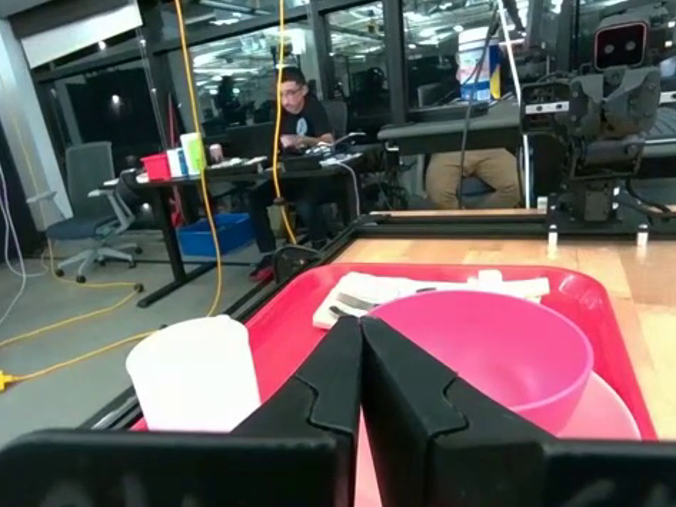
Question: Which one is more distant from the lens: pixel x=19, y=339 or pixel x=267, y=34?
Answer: pixel x=267, y=34

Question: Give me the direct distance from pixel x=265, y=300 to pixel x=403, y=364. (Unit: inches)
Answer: about 20.3 inches

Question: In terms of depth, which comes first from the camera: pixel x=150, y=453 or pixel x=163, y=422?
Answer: pixel x=150, y=453

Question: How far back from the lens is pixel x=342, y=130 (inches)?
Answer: about 125.1 inches

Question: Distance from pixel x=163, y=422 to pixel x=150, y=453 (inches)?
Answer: about 11.8 inches

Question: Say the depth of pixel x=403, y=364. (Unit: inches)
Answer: about 3.1 inches

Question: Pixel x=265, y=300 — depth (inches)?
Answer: about 22.9 inches

